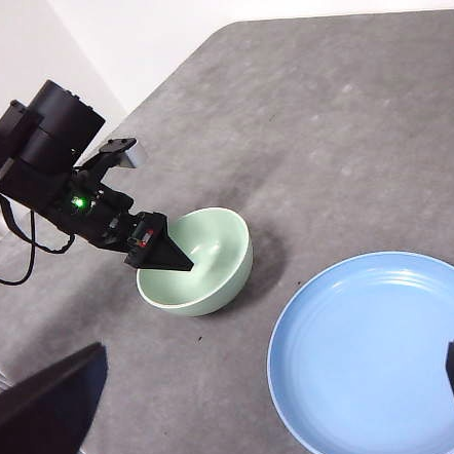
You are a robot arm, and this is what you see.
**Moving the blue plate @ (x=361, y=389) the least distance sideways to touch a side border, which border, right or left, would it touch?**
right

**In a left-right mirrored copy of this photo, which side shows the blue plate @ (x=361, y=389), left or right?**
left

